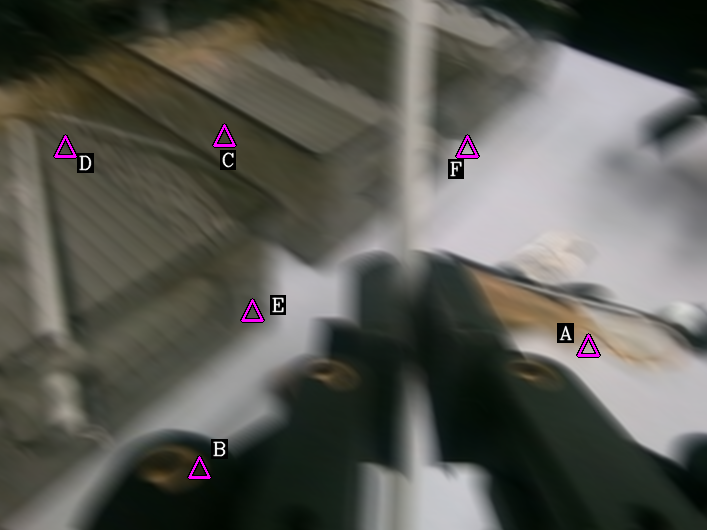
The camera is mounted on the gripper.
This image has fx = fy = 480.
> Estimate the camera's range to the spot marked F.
Around 38.8 centimeters.
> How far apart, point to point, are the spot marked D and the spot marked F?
Around 29.4 centimeters.
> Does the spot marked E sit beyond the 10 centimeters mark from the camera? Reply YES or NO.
YES.
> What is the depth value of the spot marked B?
Around 5.6 centimeters.
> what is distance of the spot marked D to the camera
Around 32.4 centimeters.
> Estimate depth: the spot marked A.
Around 26.2 centimeters.
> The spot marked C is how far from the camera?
Around 25.9 centimeters.
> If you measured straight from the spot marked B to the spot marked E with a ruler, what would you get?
Around 17.4 centimeters.
